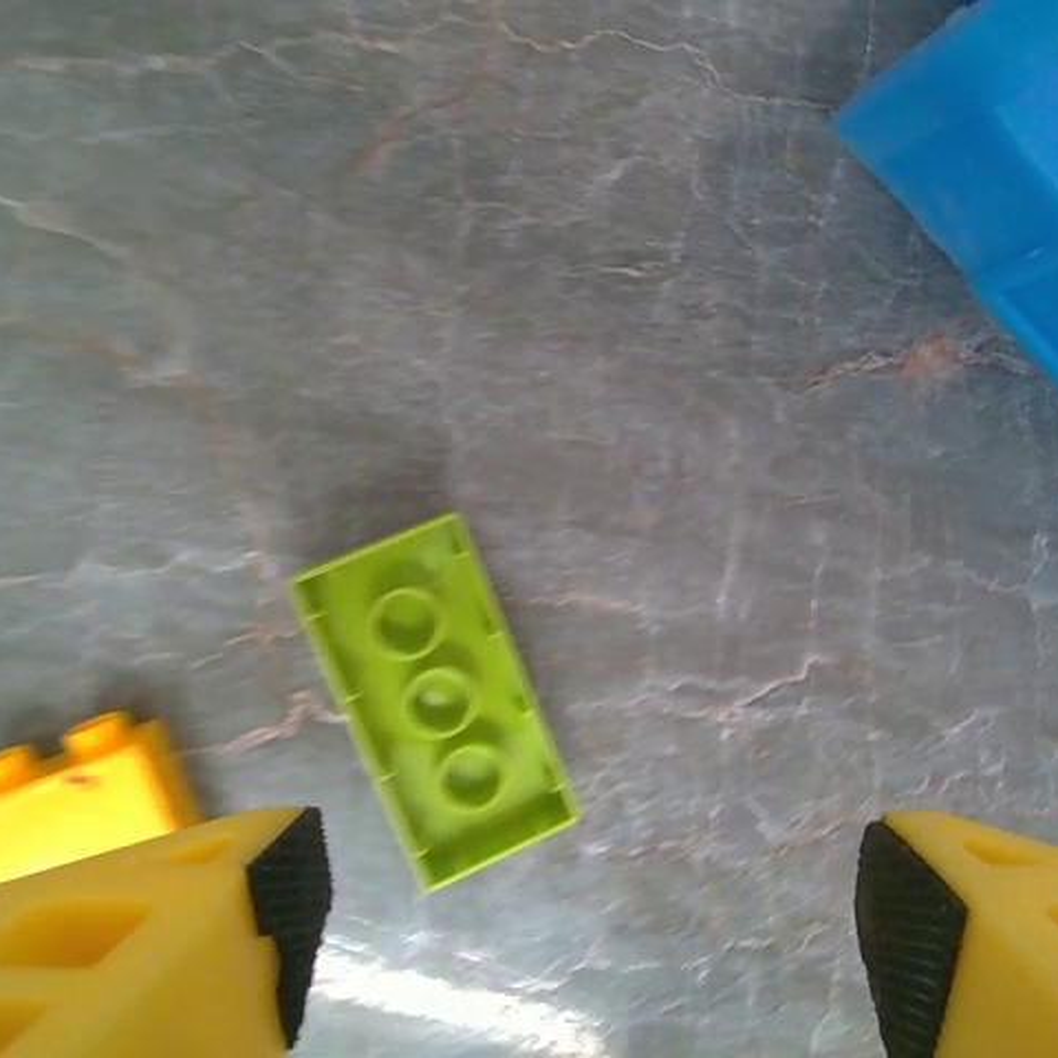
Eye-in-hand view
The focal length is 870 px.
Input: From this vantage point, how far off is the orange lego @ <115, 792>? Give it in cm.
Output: Approx. 14.3 centimetres
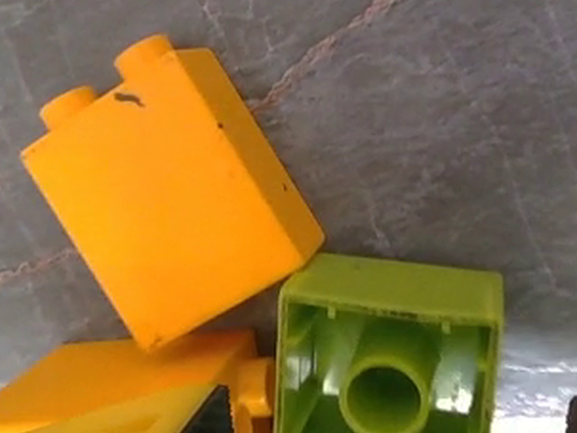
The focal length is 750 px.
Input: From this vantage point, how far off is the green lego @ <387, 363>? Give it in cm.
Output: Approx. 10.5 centimetres
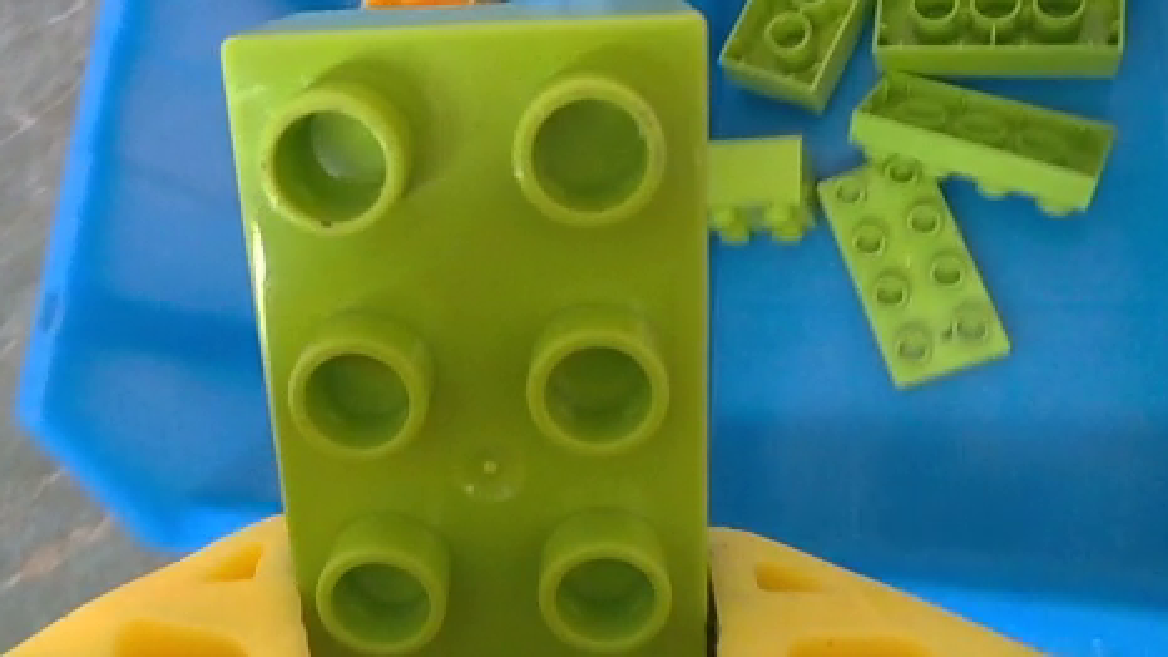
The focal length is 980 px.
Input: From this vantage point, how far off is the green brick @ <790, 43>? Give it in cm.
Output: Approx. 30.2 centimetres
